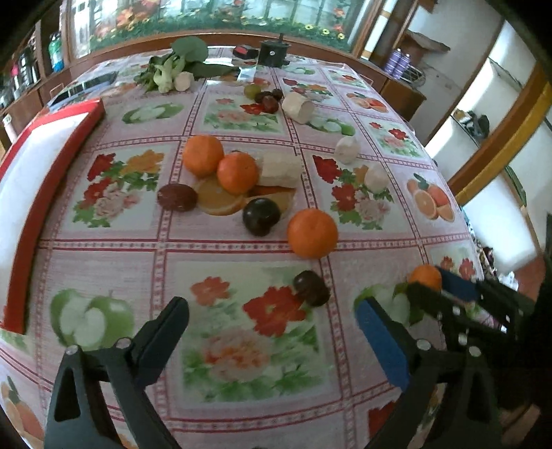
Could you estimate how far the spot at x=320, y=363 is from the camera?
~12.2 centimeters.
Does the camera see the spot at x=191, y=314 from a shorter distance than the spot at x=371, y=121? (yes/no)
Yes.
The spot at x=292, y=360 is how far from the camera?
~12.0 centimeters.
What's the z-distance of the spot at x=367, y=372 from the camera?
~12.2 centimeters.
